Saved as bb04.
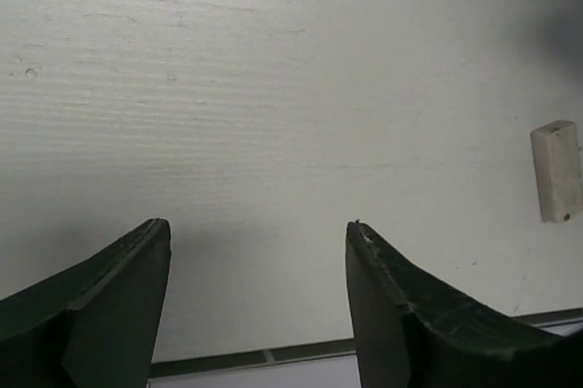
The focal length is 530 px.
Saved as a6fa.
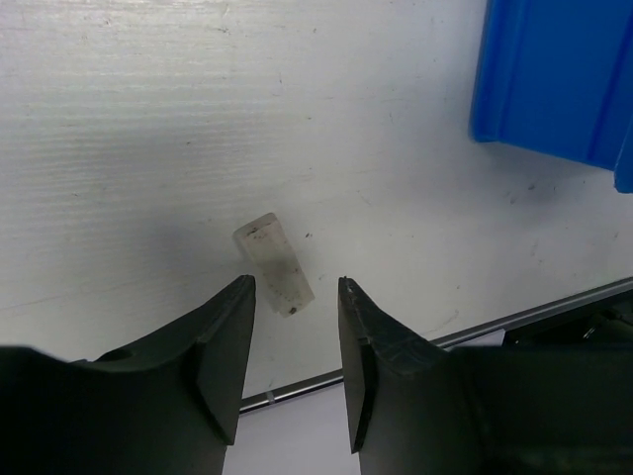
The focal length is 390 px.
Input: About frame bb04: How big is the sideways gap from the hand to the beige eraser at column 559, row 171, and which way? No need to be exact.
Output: Right: 16 cm.
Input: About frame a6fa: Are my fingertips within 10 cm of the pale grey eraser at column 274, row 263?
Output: Yep.
